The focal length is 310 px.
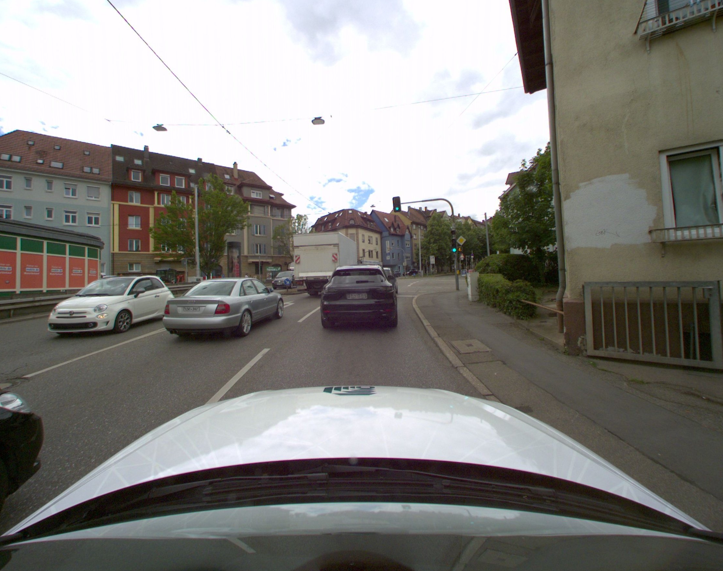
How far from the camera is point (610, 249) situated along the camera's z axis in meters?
5.00

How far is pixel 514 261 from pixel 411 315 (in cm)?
783

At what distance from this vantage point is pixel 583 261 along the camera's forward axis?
204 inches

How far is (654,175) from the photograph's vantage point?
4707 mm

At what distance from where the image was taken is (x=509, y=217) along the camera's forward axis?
16320mm

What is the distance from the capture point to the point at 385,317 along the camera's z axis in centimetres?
767

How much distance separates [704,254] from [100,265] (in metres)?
24.3

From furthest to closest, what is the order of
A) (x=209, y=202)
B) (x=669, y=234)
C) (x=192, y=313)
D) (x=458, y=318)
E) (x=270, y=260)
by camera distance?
(x=270, y=260) → (x=209, y=202) → (x=458, y=318) → (x=192, y=313) → (x=669, y=234)

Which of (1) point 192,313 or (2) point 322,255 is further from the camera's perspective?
(2) point 322,255

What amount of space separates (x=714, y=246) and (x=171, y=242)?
99.1 ft

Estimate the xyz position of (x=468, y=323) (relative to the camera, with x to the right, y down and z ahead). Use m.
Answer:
(2.52, 0.89, 7.75)

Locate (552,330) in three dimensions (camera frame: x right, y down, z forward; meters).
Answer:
(3.56, 0.82, 6.16)

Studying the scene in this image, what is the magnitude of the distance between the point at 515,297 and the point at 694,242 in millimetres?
3331

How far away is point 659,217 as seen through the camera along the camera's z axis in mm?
4739

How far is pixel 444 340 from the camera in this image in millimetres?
6477

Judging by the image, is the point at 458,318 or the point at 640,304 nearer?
the point at 640,304

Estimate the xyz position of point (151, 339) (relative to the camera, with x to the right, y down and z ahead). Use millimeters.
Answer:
(-4883, 1237, 7113)

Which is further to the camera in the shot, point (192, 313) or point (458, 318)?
point (458, 318)

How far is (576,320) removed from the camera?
516cm

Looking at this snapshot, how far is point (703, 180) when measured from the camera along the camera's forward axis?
15.1 ft

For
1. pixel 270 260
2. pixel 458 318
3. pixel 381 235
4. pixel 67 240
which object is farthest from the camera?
pixel 381 235

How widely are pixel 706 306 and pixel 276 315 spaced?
8954 mm

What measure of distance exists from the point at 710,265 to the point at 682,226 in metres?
0.62
